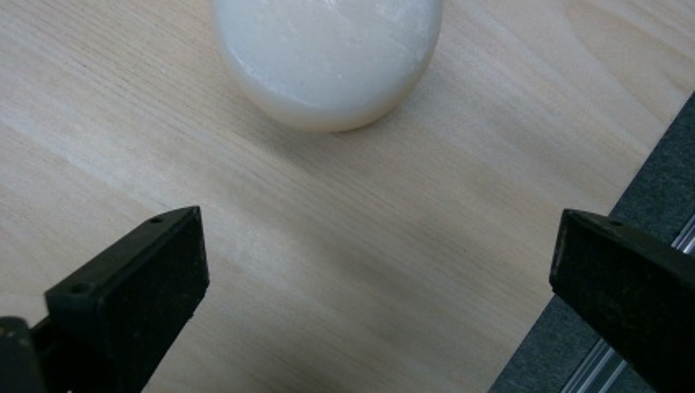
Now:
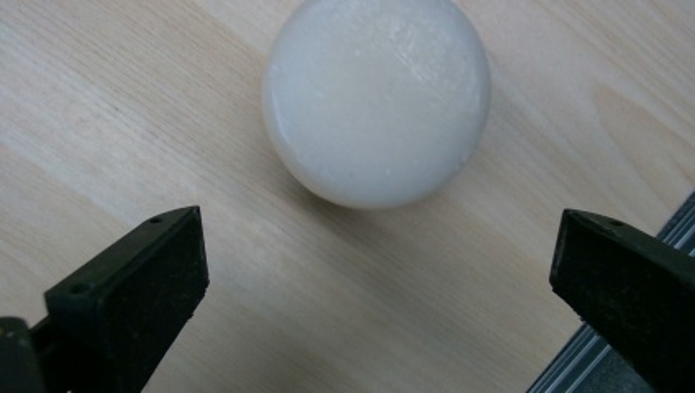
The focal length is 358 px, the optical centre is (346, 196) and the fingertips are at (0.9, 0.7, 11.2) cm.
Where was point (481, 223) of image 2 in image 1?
[459, 152]
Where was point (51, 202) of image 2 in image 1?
[27, 163]
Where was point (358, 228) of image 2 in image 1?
[333, 166]
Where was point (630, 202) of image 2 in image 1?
[618, 117]
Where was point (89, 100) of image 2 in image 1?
[58, 60]
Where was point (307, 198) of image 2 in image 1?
[276, 139]
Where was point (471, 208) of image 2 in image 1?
[447, 137]
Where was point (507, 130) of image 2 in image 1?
[475, 51]
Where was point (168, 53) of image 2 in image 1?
[130, 6]
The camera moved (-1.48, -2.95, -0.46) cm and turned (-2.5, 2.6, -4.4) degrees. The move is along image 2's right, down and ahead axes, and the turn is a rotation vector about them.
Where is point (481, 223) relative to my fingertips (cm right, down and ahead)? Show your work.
Same point in image 1: (459, 152)
Lens distortion: small
Corrected for the turn = (459, 152) rotated by (2.5, -2.6, 4.4) degrees = (446, 145)
Shift in y = 145 - 223 = -78 px
Pixels from centre = 145 - 196 = -51 px
Depth = (focal length * move down - pixels from centre * move ahead) / shift = (358 * (-2.95) - (-51) * (-0.46)) / (-78) = (-1056.1 - 23.46) / (-78) = -1079.56 / (-78) = 13.8 cm
Right of the camera = (x - centre x) * depth / focal length = (481 - 346) * 13.8 / 358 = 5.2 cm
Down from the camera = (y - centre y) * depth / focal length = (223 - 196) * 13.8 / 358 = 1.0 cm
From the fingertips = (right, down, depth) - fingertips = (5.2, 1.0, 13.8) - (0.9, 0.7, 11.2) = (4.3, 0.3, 2.6) cm
Is that point where the fingertips would close? no
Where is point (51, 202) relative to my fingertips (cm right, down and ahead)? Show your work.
Same point in image 1: (27, 163)
Lens distortion: small
Corrected for the turn = (27, 163) rotated by (2.5, -2.6, 4.4) degrees = (-1, 119)
Shift in y = 119 - 202 = -83 px
Pixels from centre = 119 - 196 = -77 px
Depth = (focal length * move down - pixels from centre * move ahead) / shift = (358 * (-2.95) - (-77) * (-0.46)) / (-83) = (-1056.1 - 35.42) / (-83) = -1091.52 / (-83) = 13.2 cm
Right of the camera = (x - centre x) * depth / focal length = (51 - 346) * 13.2 / 358 = -10.9 cm
Down from the camera = (y - centre y) * depth / focal length = (202 - 196) * 13.2 / 358 = 0.2 cm
From the fingertips = (right, down, depth) - fingertips = (-10.9, 0.2, 13.2) - (0.9, 0.7, 11.2) = (-11.8, -0.5, 2.0) cm
Is that point where the fingertips would close? no
